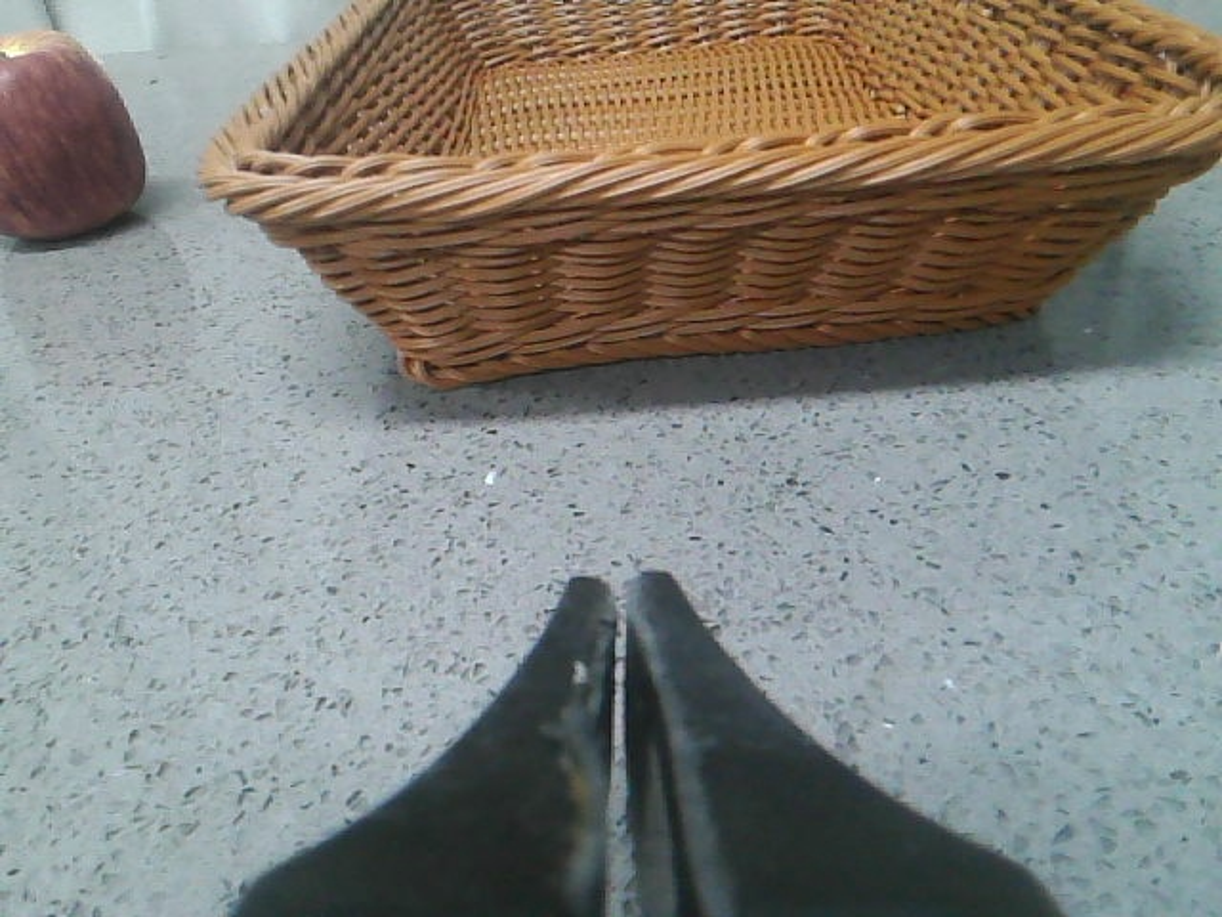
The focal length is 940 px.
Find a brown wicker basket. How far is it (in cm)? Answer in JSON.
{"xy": [726, 172], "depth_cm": 18.8}
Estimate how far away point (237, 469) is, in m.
0.228
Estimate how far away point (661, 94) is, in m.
0.412
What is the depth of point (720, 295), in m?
0.235
